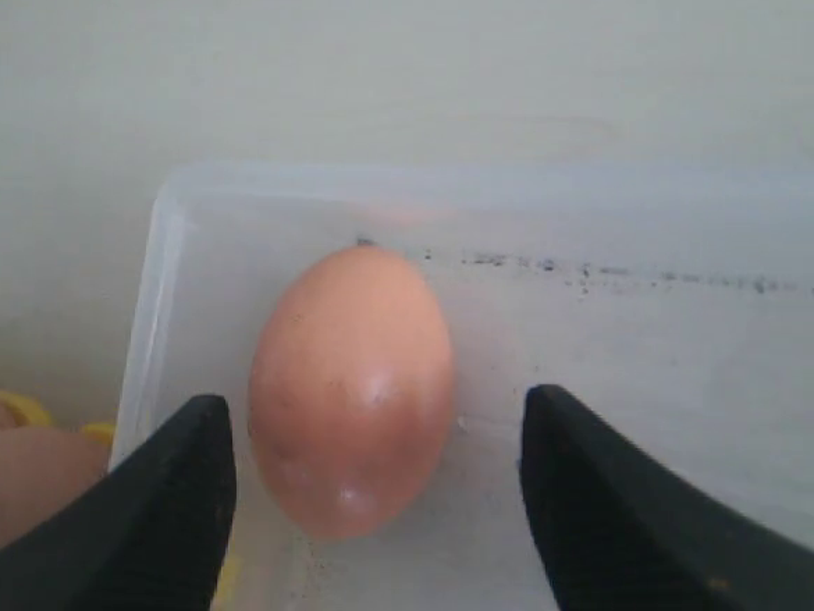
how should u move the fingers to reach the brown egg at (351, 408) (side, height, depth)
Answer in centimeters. left by 0.4 centimeters, up by 0.0 centimeters, forward by 1.0 centimeters
